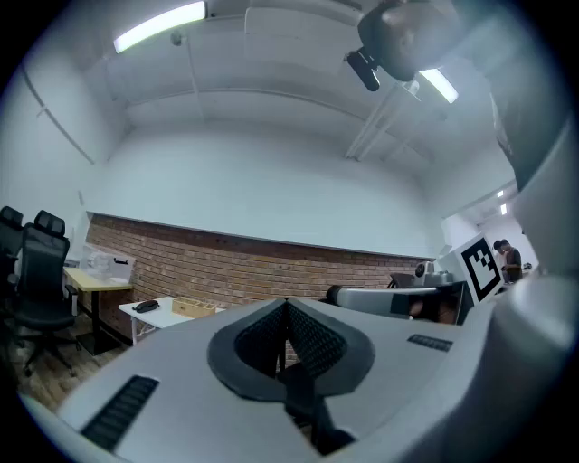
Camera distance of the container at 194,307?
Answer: 0.73 metres
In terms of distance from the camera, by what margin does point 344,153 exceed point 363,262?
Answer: 0.27 metres
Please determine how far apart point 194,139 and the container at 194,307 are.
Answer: 1.93 metres
